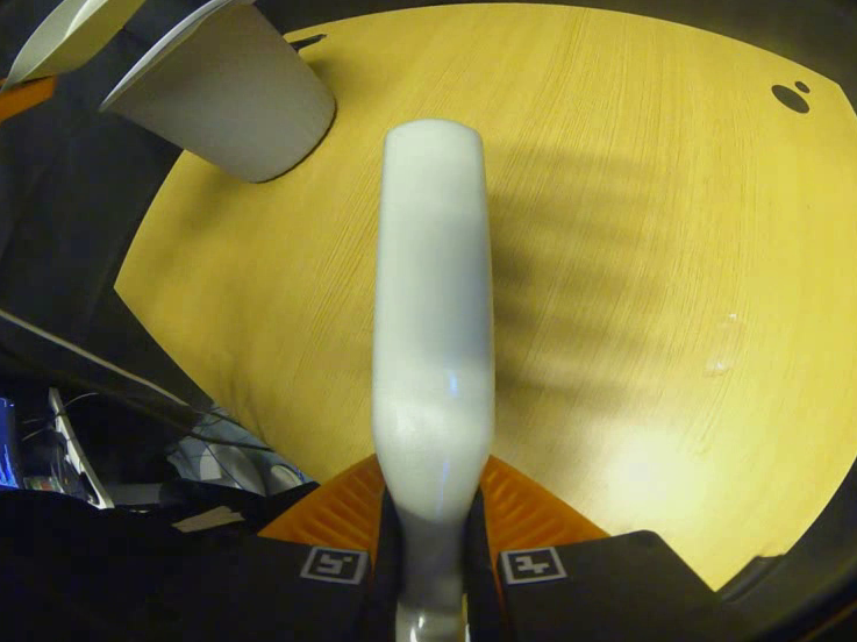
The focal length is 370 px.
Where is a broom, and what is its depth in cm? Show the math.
Pixel: (433, 333)
Endpoints: (372, 412), (493, 412)
Size in pixels = 493 - 372 = 121 px
Actual size ≈ 3.3 cm
Depth = focal length × actual size / size in pixels = 370 × 3.3 / 121 = 10.1 cm
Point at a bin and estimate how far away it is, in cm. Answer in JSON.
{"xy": [227, 101], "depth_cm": 27.2}
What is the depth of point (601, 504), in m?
0.204
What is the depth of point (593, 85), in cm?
28.1
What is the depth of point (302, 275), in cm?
35.0
